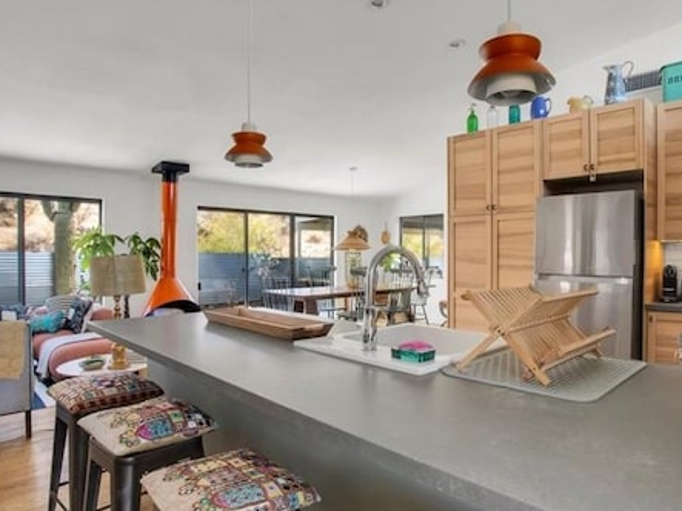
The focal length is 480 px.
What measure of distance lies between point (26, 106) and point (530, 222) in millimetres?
4242

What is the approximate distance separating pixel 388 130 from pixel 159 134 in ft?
8.18

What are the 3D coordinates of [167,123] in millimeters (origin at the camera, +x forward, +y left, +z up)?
(4869, 1700, 1297)

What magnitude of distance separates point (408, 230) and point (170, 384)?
673 centimetres

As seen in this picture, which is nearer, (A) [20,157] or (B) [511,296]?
(B) [511,296]

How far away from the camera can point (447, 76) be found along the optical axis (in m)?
4.11

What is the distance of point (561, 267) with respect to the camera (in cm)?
322

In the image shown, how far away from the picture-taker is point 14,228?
19.3 ft

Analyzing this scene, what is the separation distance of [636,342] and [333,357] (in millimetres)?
2462

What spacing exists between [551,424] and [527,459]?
0.55 ft

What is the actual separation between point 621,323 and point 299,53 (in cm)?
290

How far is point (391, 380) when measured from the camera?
1174 millimetres

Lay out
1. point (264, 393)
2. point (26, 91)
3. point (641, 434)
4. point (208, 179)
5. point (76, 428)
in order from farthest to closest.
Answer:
1. point (208, 179)
2. point (26, 91)
3. point (76, 428)
4. point (264, 393)
5. point (641, 434)

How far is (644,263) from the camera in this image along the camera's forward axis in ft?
9.92

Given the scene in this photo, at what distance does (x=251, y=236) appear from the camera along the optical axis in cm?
792

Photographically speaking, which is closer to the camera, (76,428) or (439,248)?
(76,428)

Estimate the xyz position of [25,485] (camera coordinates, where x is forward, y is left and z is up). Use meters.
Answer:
(2.63, 1.65, -1.21)

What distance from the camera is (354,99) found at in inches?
179

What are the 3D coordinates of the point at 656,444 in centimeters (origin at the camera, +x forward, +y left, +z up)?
(73, -51, -31)

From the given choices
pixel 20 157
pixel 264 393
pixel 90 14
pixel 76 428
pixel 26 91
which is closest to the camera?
pixel 264 393

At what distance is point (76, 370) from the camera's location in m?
3.58

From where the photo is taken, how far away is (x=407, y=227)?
28.8 ft

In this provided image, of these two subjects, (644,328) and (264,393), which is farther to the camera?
(644,328)
